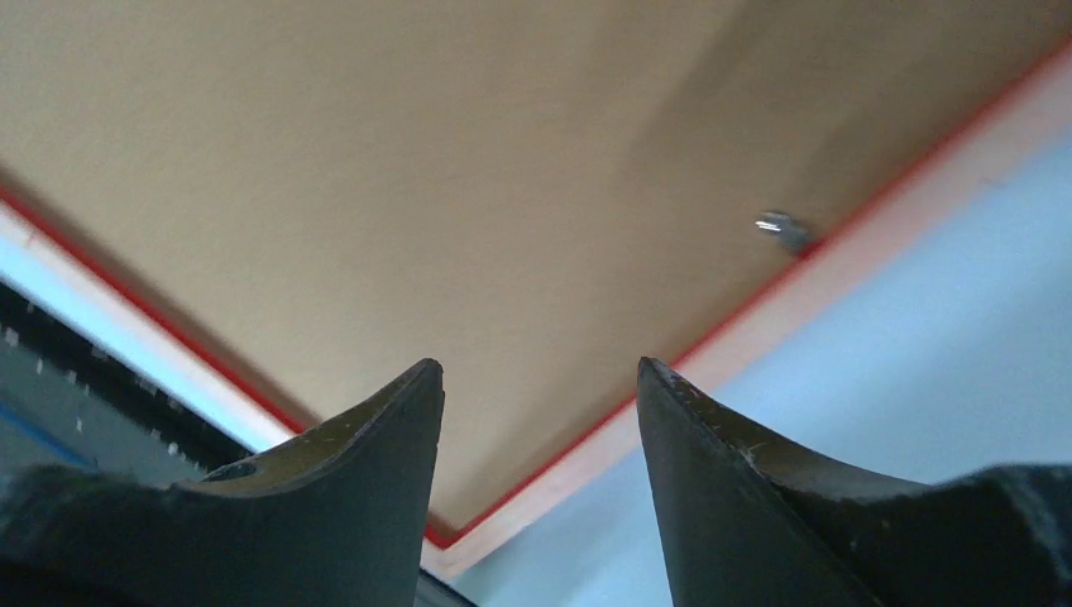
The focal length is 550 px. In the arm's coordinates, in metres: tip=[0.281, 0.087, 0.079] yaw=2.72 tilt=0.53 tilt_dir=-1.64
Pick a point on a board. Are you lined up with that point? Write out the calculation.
Board: at (443, 189)
Going straight down, the gripper lands at: (573, 288)
Gap right in the image ≈ -0.049 m
Gap up in the image ≈ 0.036 m
Image right, in the arm's axes = (cos(yaw), sin(yaw)) = (cos(2.72), sin(2.72)) = (-0.912, 0.409)
Image up, in the arm's axes = (-sin(yaw), cos(yaw)) = (-0.409, -0.912)
Move = gap right × image right + gap up × image up = -0.049 × (-0.912, 0.409) + 0.036 × (-0.409, -0.912) = (0.030, -0.053) m
New position = tip + move = (0.281, 0.087) + (0.030, -0.053) = (0.311, 0.034) m
Distance to move = √(0.030² + (-0.053)²) = 0.061 m
Lined up (within 0.02 m)? 0.061 ≥ 0.02, so no
